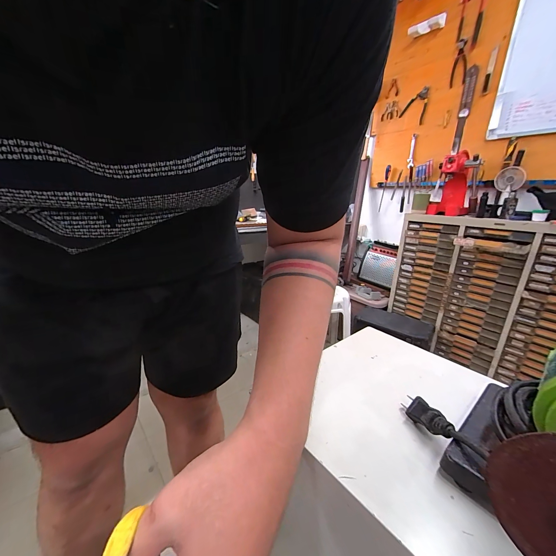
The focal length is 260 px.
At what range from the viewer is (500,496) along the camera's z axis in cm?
14.0

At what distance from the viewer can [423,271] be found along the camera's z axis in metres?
1.357

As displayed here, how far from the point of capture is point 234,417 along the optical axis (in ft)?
3.596

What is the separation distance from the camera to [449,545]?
0.179 metres

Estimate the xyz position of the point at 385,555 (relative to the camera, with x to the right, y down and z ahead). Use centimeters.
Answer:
(8.0, 20.6, 19.0)

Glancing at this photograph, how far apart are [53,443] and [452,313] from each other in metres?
1.485

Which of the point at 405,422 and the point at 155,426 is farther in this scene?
the point at 155,426

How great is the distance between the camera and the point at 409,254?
139.0 cm

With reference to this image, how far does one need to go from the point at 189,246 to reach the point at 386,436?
352mm

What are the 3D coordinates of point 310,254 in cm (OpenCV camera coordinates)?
(3.9, -2.8, 30.6)

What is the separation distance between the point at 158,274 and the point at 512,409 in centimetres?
42.9

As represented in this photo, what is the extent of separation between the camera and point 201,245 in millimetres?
404

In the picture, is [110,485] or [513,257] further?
[513,257]

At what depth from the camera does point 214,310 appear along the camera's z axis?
480 mm

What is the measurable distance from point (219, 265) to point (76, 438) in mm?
337

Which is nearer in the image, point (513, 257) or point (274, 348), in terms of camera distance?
point (274, 348)

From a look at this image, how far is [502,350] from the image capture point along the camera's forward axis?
3.729 ft

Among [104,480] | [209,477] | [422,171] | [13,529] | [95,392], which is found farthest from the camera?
[422,171]

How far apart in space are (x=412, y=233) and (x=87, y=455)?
4.834 feet

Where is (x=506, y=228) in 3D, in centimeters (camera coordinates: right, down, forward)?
(96.5, -20.9, 108.3)

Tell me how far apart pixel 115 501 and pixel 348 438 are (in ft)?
1.695

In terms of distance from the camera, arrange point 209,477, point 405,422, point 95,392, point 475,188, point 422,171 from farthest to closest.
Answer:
point 422,171
point 475,188
point 95,392
point 405,422
point 209,477

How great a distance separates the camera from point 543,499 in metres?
0.125
